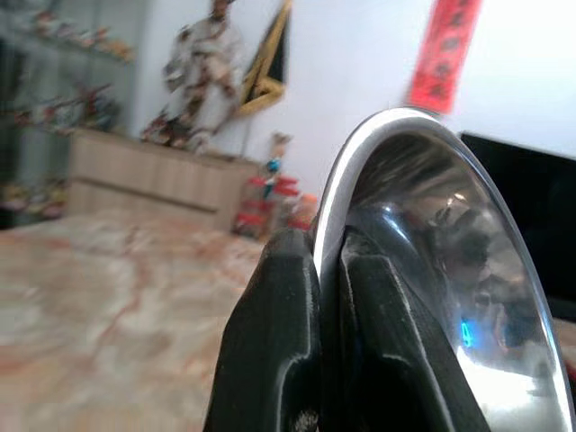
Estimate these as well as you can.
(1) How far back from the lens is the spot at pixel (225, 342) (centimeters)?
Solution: Roughly 6.4cm.
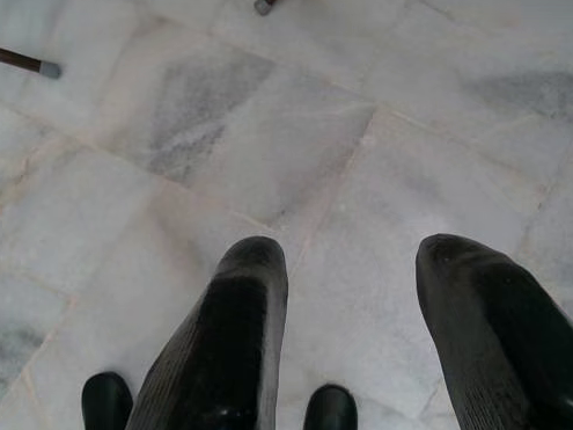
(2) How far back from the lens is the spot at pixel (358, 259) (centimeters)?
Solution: Roughly 67.5cm.
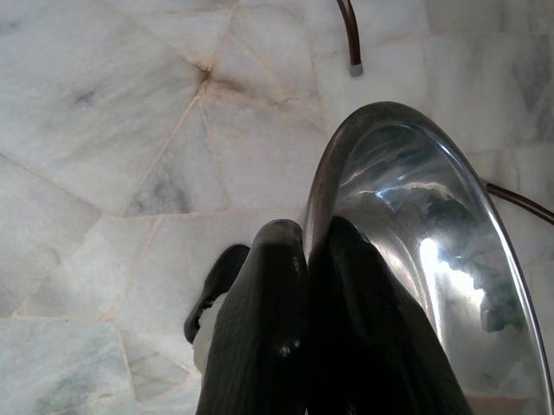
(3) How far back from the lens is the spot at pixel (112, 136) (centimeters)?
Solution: Roughly 62.1cm.
